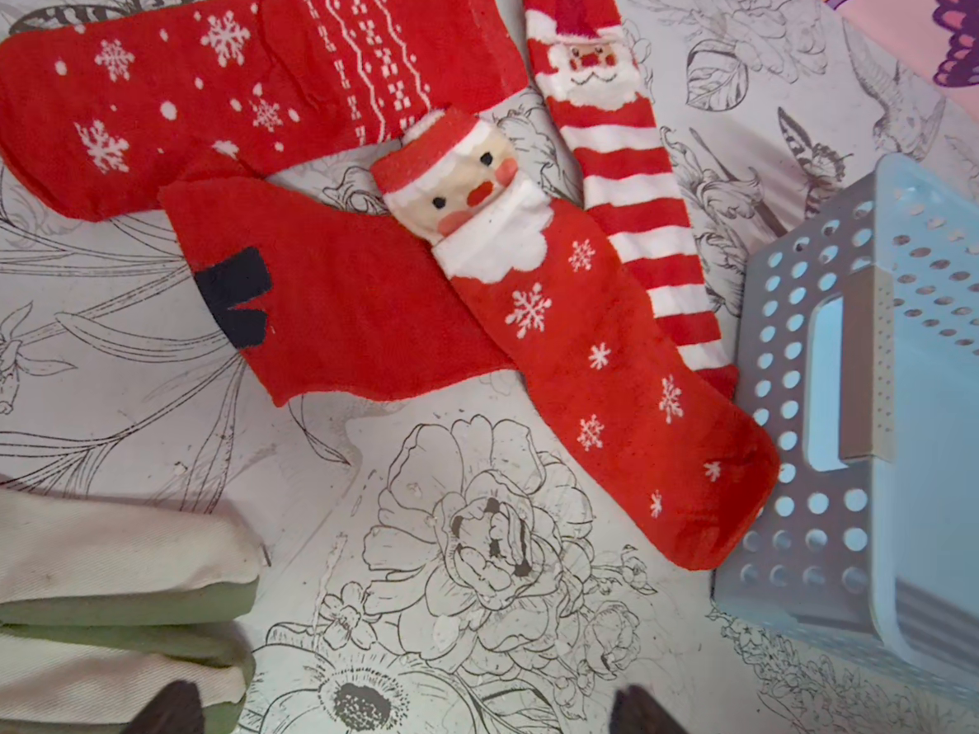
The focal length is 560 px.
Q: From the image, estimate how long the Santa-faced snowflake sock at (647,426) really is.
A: It's 23.7 centimeters long.
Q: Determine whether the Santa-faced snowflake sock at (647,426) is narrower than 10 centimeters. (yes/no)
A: Yes
